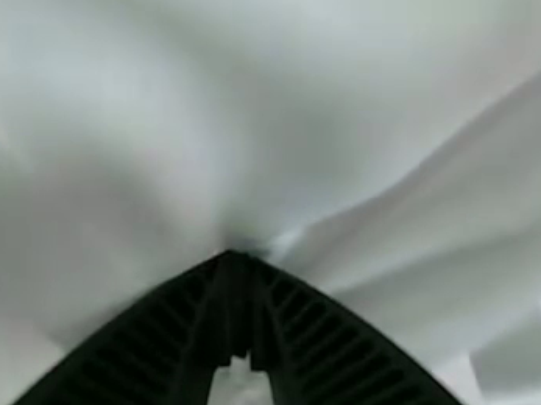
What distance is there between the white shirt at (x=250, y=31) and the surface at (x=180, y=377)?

About 6.3 centimeters

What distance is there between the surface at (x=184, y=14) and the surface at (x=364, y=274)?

About 6.7 centimeters

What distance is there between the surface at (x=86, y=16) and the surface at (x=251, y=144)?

About 4.0 centimeters

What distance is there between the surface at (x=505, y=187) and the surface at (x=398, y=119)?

About 2.8 centimeters

